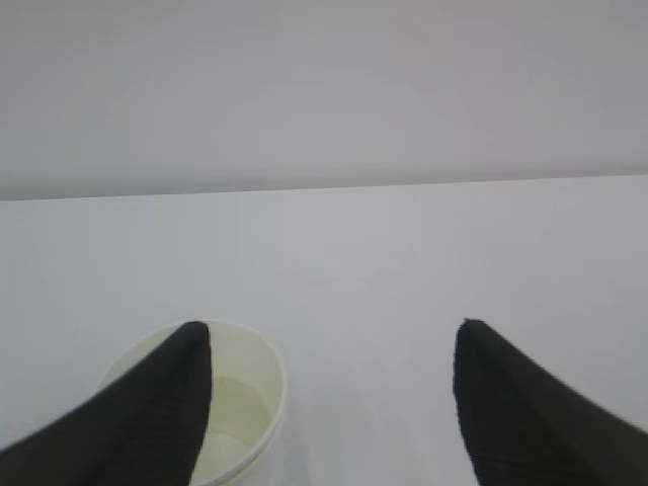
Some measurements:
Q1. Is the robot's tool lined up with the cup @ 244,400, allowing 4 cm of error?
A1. no

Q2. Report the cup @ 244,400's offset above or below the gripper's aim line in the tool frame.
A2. down: 7.7 cm

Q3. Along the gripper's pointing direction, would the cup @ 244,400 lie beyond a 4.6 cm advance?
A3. yes

